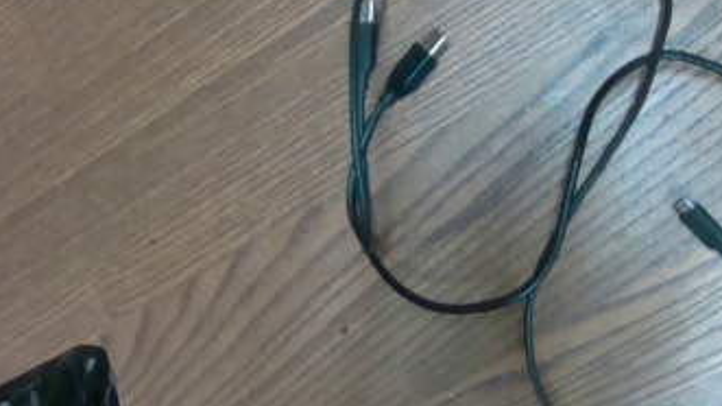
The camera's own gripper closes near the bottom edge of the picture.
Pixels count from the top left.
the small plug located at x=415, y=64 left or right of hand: left
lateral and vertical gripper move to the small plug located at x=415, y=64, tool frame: 1 inch to the left; 2 inches down
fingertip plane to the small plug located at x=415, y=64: 11 inches
